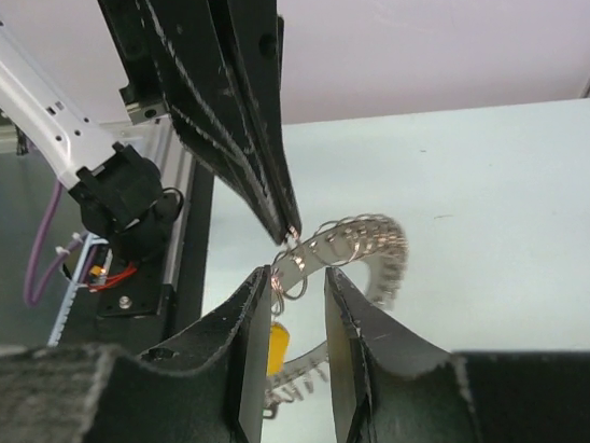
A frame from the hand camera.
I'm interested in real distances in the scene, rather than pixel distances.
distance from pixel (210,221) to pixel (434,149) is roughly 36.1 cm
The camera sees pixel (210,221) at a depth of 59.0 cm.
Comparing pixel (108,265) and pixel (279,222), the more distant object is pixel (108,265).
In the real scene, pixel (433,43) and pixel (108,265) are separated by 60.6 cm, point to point.
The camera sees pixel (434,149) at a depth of 65.7 cm.
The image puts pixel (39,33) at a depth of 65.5 cm.
